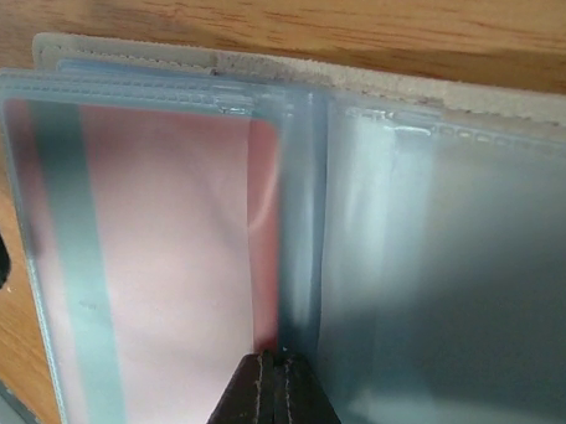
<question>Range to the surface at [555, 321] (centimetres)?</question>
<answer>6.3cm</answer>
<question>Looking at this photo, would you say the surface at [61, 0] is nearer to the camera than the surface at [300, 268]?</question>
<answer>No</answer>
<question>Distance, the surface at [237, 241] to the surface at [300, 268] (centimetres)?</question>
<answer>1.2cm</answer>
